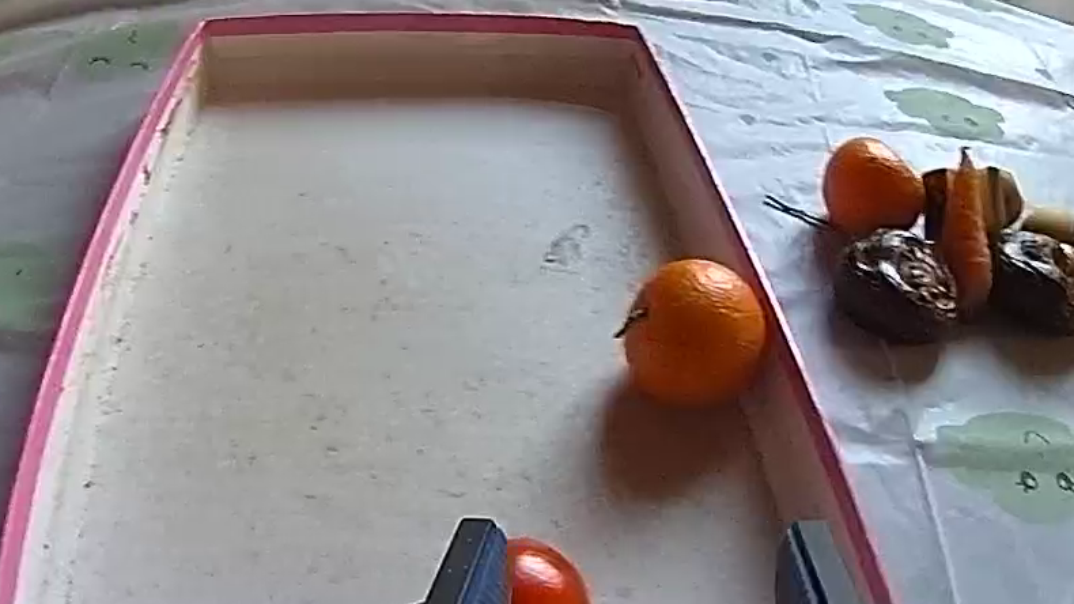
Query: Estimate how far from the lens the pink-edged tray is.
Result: 10.0 in
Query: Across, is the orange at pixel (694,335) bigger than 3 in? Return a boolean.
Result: false
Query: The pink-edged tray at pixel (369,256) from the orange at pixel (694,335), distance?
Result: 4.3 in
